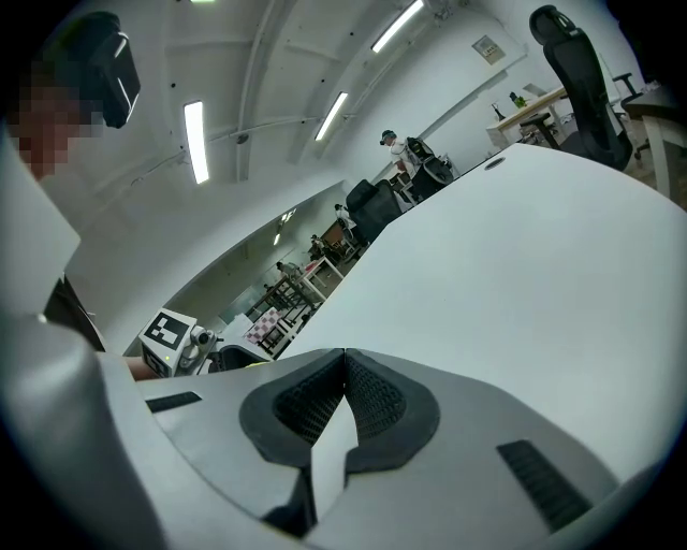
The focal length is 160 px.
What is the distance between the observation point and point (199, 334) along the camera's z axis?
7.57 inches

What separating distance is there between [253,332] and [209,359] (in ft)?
6.620

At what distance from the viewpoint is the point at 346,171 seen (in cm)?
475.2

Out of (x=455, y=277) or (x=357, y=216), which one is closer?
(x=455, y=277)

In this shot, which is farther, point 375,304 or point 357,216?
point 357,216

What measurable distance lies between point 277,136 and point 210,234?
2582 mm

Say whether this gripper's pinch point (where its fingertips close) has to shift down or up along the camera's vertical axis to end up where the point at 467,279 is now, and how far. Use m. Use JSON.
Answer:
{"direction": "up", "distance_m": 0.042}

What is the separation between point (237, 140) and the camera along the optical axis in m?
1.678

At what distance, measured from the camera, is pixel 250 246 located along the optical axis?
5417mm

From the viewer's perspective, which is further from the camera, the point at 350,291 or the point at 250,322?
the point at 250,322

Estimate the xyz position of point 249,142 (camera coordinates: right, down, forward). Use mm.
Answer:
(-1823, -2424, 2379)

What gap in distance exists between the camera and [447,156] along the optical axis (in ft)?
8.866

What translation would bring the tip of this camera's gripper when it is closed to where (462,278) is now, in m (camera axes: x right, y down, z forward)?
(0.131, -0.043, 0.045)

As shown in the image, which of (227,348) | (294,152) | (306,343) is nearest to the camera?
(227,348)

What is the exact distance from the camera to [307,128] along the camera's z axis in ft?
10.157

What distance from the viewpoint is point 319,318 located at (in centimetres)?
39.3

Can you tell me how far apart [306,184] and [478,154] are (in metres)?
4.279

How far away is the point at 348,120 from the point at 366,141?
0.725 metres

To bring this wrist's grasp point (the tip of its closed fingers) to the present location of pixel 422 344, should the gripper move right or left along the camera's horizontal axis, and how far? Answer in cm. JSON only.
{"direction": "right", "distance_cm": 7.5}

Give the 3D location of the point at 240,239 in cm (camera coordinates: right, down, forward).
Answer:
(-219.0, -63.4, 306.5)

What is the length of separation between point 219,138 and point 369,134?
355.6 centimetres

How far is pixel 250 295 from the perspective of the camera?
5364 millimetres

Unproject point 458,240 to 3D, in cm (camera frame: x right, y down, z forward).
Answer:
(16.6, -4.2, 20.8)

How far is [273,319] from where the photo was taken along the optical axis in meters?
2.031

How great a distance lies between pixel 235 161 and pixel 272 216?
1475mm

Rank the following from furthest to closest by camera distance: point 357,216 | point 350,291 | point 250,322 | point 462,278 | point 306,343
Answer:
point 250,322 → point 357,216 → point 350,291 → point 306,343 → point 462,278

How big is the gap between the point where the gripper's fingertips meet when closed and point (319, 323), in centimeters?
27.2
